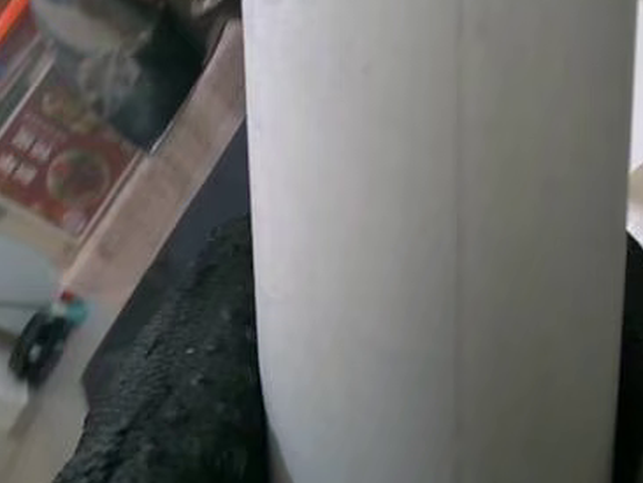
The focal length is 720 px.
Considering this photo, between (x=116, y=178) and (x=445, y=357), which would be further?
(x=116, y=178)

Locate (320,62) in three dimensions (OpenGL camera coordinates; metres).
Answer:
(0.000, 0.014, -0.055)

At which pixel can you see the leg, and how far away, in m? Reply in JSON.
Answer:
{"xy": [434, 188], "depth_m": 0.055}

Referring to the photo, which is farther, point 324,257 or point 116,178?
point 116,178

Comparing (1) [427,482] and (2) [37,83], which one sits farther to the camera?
(2) [37,83]

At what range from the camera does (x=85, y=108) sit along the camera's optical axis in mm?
1034

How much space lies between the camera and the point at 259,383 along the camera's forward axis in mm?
64

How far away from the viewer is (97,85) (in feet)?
3.371

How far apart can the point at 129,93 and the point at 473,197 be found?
41.24 inches

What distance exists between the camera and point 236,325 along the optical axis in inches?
2.61

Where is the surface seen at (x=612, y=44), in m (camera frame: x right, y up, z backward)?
(0.024, 0.016, -0.056)

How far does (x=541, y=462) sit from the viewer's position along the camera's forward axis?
0.058 meters

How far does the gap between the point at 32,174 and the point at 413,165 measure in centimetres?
107.3

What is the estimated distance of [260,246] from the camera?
0.062 m

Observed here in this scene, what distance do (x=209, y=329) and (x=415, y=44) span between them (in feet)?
0.103

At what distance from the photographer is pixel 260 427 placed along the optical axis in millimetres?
63

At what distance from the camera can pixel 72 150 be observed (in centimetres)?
104.5
